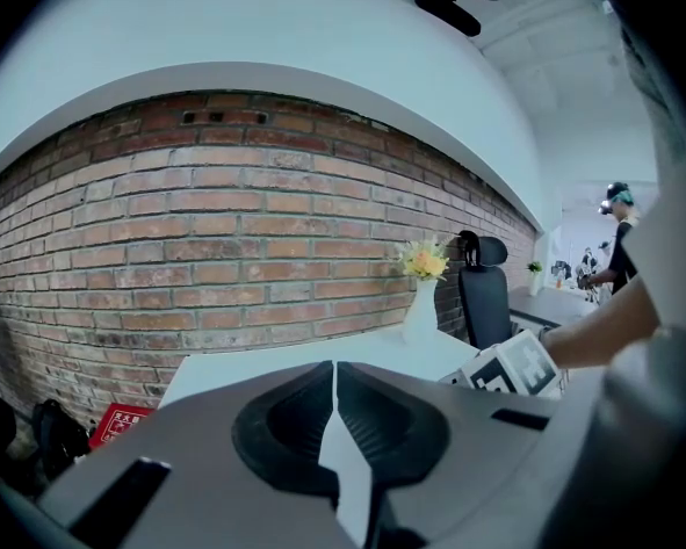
- What distance separates the spot at pixel (327, 261) from the spot at pixel (283, 276)?
(A) 26cm (B) 13cm
- B
- the spot at pixel (294, 338) vs the spot at pixel (467, 252), which is further away
(A) the spot at pixel (294, 338) (B) the spot at pixel (467, 252)
- B
- depth of the spot at pixel (474, 257)
(A) 64cm (B) 40cm
- A
- Find the depth of the spot at pixel (277, 237).
(A) 42cm (B) 84cm
- A
- Please estimate how far the spot at pixel (294, 338) lies from the spot at pixel (474, 257).
(A) 75cm (B) 41cm
- A
- Distance of the spot at pixel (265, 340) from the lens?
(A) 45cm (B) 177cm (C) 352cm (D) 89cm
- A
- Give me the depth of the spot at pixel (283, 276).
(A) 194cm (B) 93cm (C) 21cm (D) 44cm
- D
- Camera-to-spot at pixel (327, 261) range?
(A) 75cm (B) 49cm
- B
